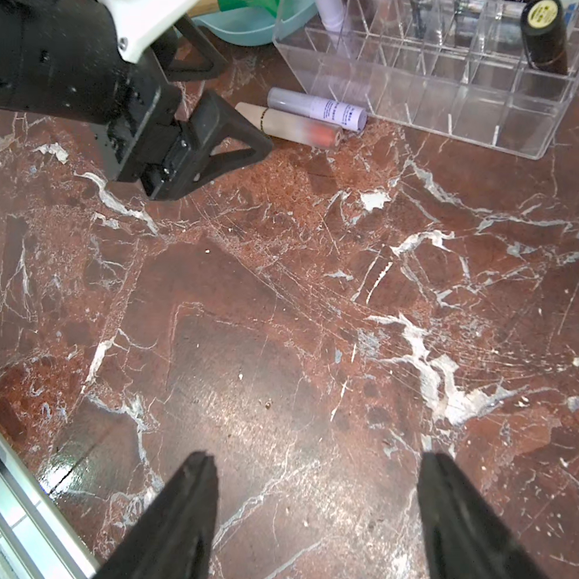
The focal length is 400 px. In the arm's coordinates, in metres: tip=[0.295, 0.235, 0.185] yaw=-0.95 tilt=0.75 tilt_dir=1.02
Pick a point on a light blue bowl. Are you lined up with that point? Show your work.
Light blue bowl: at (244, 26)
Going straight down, the gripper lands at: (409, 386)
Error right in the picture ≈ -0.130 m
Error up in the picture ≈ 0.279 m
Picture right, in the arm's axes = (cos(yaw), sin(yaw)) = (cos(-0.95), sin(-0.95)) = (0.582, -0.813)
Picture up, in the arm's axes = (-sin(yaw), cos(yaw)) = (0.813, 0.582)
Move = error right × picture right + error up × picture up = -0.130 × (0.582, -0.813) + 0.279 × (0.813, 0.582) = (0.151, 0.268) m
Target = tip + move = (0.295, 0.235) + (0.151, 0.268) = (0.446, 0.503) m
Length of the move = √(0.151² + 0.268²) = 0.308 m
Lined up (within 0.02 m)? 0.308 ≥ 0.02, so no
